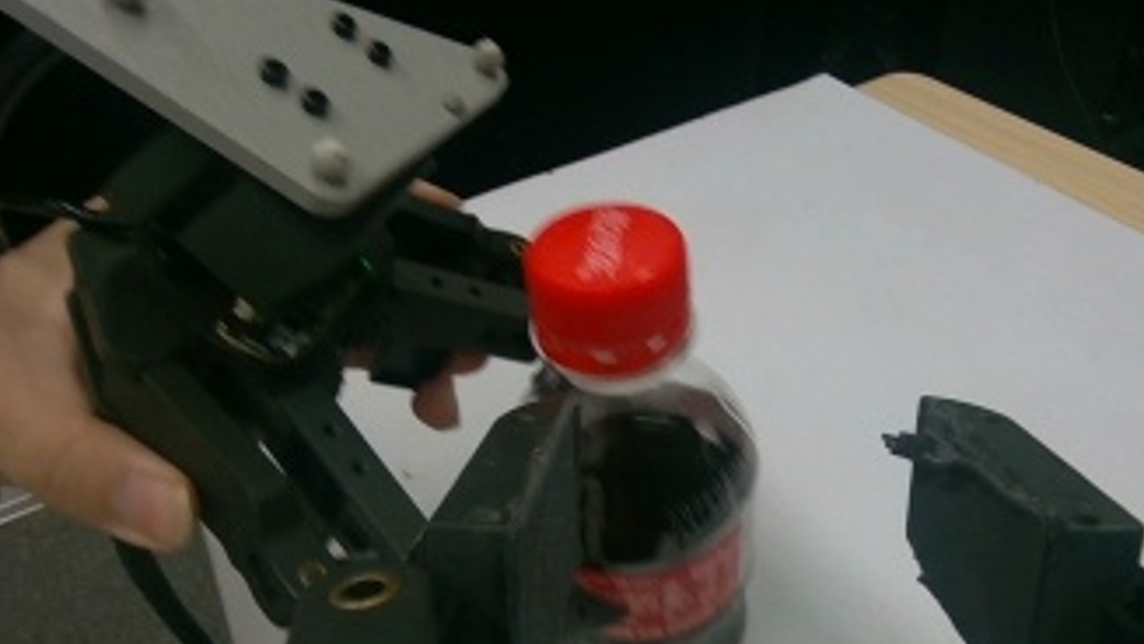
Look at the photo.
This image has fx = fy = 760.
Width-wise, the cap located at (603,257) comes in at 2.9 cm.
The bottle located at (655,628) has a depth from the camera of 17.5 cm.
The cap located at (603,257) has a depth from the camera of 13.8 cm.
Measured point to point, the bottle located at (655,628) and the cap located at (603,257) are 8.7 cm apart.
